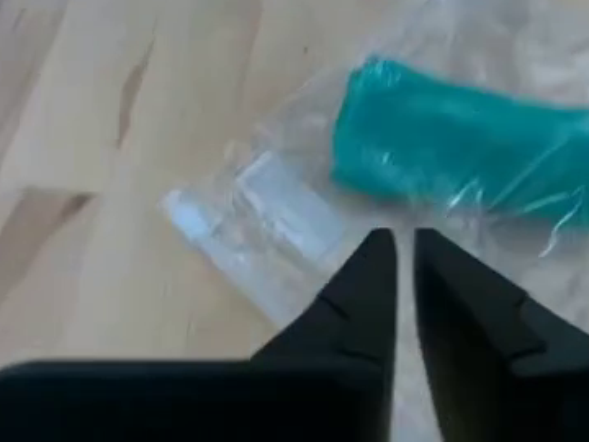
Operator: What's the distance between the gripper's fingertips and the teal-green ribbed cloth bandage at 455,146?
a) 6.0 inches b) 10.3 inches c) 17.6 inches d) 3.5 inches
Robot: d) 3.5 inches
